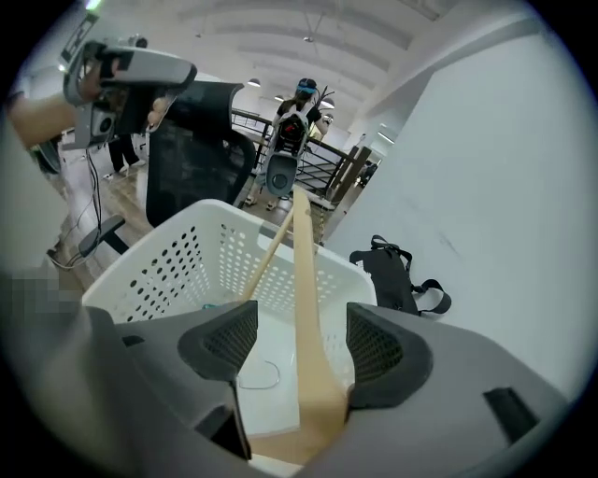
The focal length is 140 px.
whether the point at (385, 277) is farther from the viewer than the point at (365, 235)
no

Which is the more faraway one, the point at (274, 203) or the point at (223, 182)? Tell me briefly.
The point at (274, 203), by depth.

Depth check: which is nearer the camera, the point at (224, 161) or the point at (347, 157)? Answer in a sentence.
Pretty sure it's the point at (224, 161).

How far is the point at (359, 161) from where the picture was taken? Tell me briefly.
Close to 203.8 cm.

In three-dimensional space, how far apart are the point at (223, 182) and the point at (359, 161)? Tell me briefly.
Roughly 224.0 cm in a straight line.

